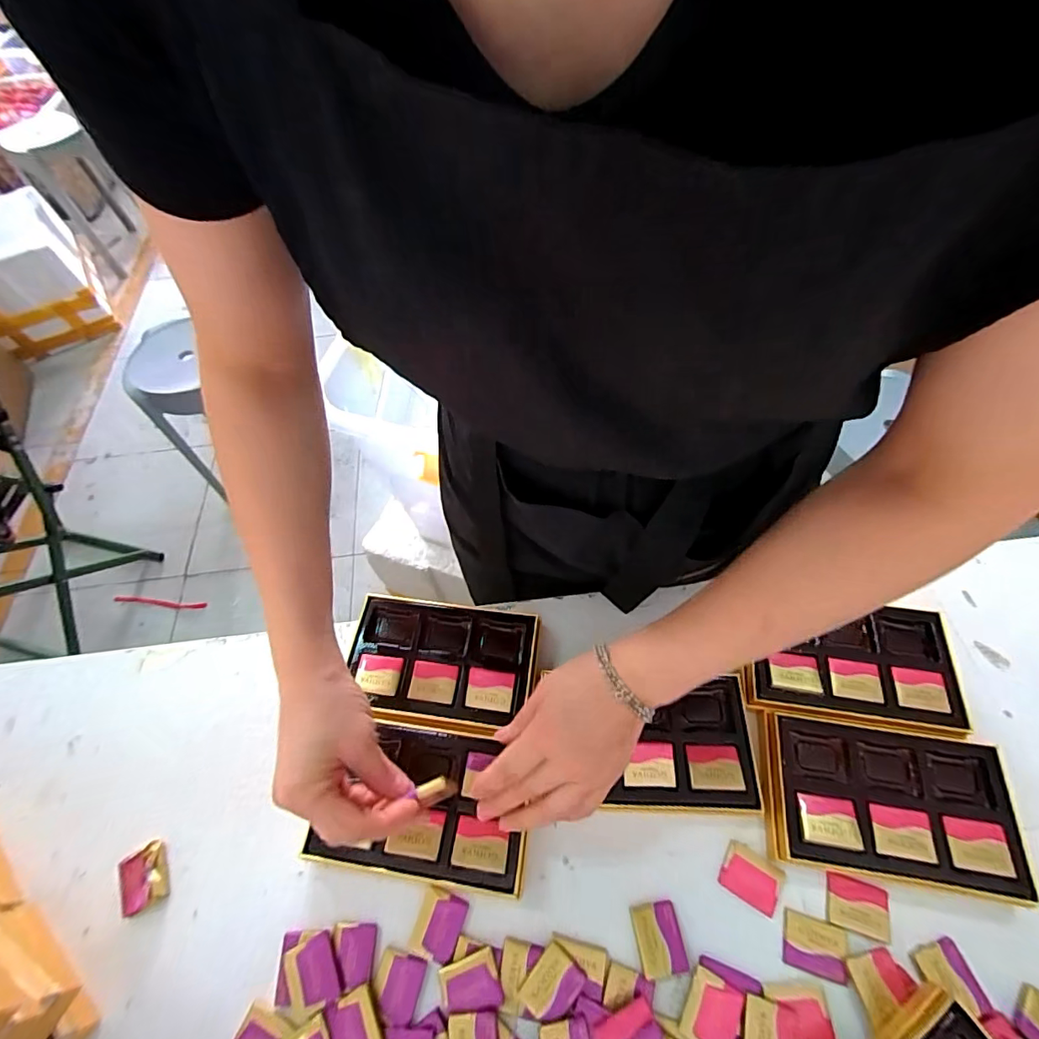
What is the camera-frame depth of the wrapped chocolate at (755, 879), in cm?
36.6
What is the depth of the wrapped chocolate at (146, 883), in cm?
38.2
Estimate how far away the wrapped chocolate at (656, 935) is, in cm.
35.0
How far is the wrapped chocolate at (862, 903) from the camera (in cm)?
35.5
